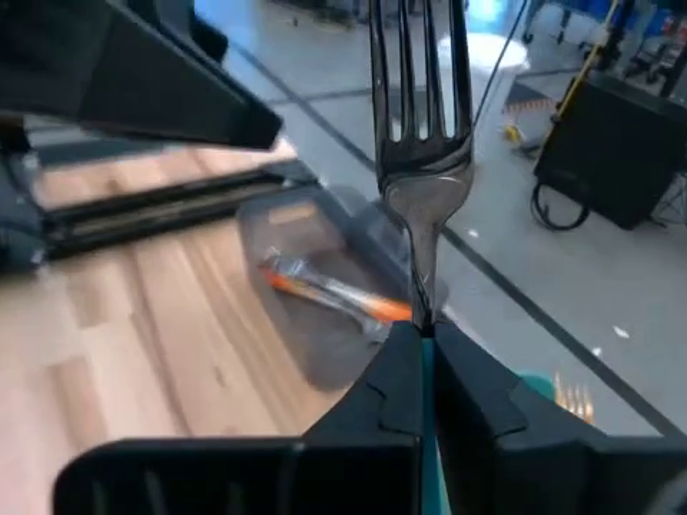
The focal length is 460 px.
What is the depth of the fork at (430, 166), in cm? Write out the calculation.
True span ~ 2.1 cm
Opposite edges: (377, 169), (470, 164)
Span in pixels = sqrt((470 - 377)**2 + (169 - 164)**2) = 93 px
Depth = focal length * true span / span in pixels = 460 * 2.1 / 93 = 10.4 cm
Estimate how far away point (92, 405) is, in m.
0.369
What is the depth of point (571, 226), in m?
2.151
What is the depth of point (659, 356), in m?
1.690
